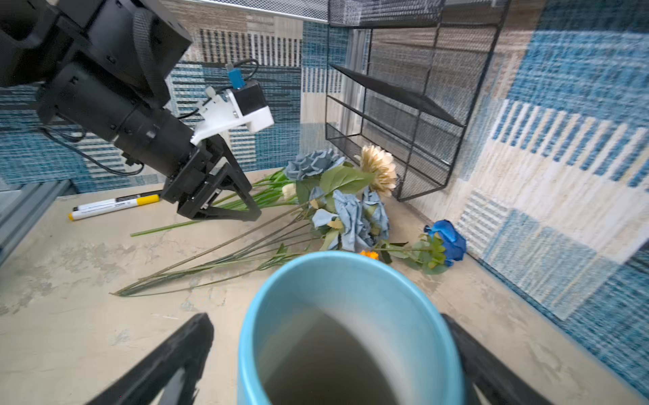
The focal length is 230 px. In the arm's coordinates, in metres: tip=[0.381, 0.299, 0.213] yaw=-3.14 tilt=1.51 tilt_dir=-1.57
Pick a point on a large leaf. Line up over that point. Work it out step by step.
Large leaf: pixel (343, 179)
Spot straight below the gripper: below the picture
Error right in the picture ≈ 0.046 m
Error up in the picture ≈ 0.277 m
Picture right, in the arm's axes = (cos(yaw), sin(yaw)) = (cos(-3.14), sin(-3.14)) = (-1.000, -0.002)
Picture up, in the arm's axes = (-sin(yaw), cos(yaw)) = (0.002, -1.000)
Move = error right * picture right + error up * picture up = 0.046 * (-1.000, -0.002) + 0.277 * (0.002, -1.000) = (-0.045, -0.277) m
Goal = tip + move = (0.381, 0.299) + (-0.045, -0.277) = (0.336, 0.022) m
Length of the move = sqrt((-0.045)^2 + (-0.277)^2) = 0.281 m
Lined up to begin with (within 0.02 m)? 0.281 >= 0.02, so no
